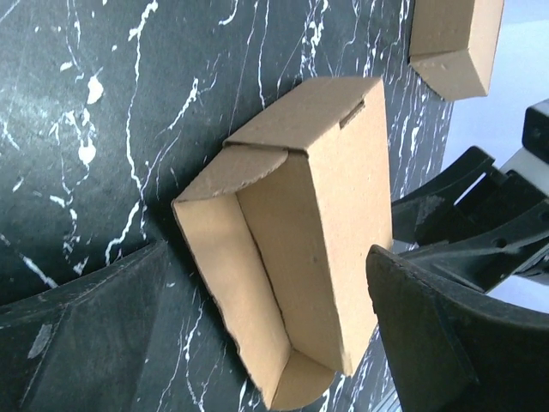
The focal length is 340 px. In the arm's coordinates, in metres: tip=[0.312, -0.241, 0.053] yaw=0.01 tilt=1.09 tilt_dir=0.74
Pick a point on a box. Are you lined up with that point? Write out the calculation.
Box: pixel (280, 219)
Going straight down, the gripper lands at: (212, 237)
Gap right in the image ≈ 0.027 m
Gap up in the image ≈ 0.007 m
Image right, in the arm's axes = (cos(yaw), sin(yaw)) = (cos(0.01), sin(0.01)) = (1.000, 0.010)
Image up, in the arm's axes = (-sin(yaw), cos(yaw)) = (-0.010, 1.000)
Move = gap right × image right + gap up × image up = 0.027 × (1.000, 0.010) + 0.007 × (-0.010, 1.000) = (0.027, 0.007) m
New position = tip + move = (0.312, -0.241) + (0.027, 0.007) = (0.339, -0.234) m
Distance to move = √(0.027² + 0.007²) = 0.028 m
Lined up (within 0.02 m)? 0.028 ≥ 0.02, so no
